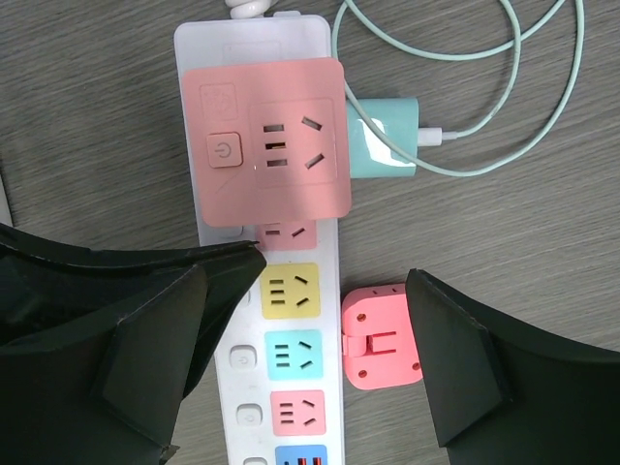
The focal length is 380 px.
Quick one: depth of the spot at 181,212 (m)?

0.238 meters

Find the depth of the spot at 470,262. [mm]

245 millimeters

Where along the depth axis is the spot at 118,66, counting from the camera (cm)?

21.7 centimeters

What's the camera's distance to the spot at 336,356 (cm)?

22.9 centimeters

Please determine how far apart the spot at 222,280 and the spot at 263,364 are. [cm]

8.0 centimeters

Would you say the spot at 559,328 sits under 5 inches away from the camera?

no

